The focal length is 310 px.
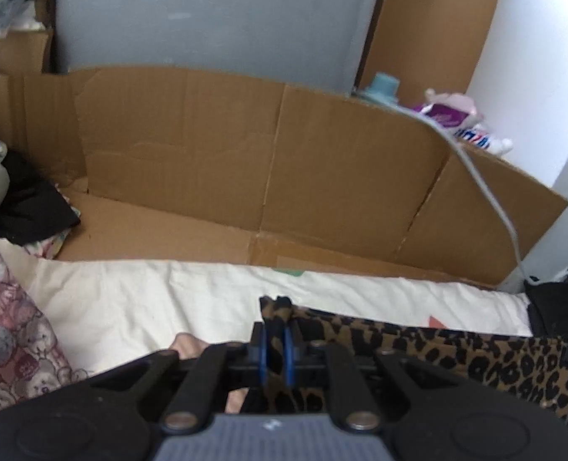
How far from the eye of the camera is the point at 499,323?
1.181 feet

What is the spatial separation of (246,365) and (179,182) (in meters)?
0.367

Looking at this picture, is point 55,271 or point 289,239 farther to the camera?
point 289,239

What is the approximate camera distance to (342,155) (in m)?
0.360

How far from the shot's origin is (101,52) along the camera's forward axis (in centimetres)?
31.5

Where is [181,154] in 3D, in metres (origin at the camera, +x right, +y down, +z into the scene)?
(-0.134, -0.103, 0.388)

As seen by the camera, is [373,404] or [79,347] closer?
[373,404]

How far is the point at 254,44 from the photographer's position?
32.2 cm

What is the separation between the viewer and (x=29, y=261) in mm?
273

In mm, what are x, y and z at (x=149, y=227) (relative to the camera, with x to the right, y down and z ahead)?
(-193, -6, 415)

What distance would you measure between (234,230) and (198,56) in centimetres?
24.8

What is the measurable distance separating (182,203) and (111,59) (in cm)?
23.9

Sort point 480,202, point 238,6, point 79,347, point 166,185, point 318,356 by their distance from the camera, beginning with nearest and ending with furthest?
point 318,356, point 79,347, point 238,6, point 480,202, point 166,185

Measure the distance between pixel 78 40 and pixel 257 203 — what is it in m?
0.362

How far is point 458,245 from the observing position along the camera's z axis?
16.16 inches

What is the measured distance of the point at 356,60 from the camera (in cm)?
35.8

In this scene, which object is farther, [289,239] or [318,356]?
[289,239]

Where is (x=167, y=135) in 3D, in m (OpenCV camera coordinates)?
(-0.151, -0.127, 0.373)

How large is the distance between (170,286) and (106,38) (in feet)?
1.124

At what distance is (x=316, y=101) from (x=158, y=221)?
0.903 feet

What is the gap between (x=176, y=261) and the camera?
0.363 meters

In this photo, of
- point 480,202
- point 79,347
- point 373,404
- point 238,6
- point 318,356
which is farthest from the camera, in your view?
point 480,202

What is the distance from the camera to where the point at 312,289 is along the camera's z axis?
366 mm
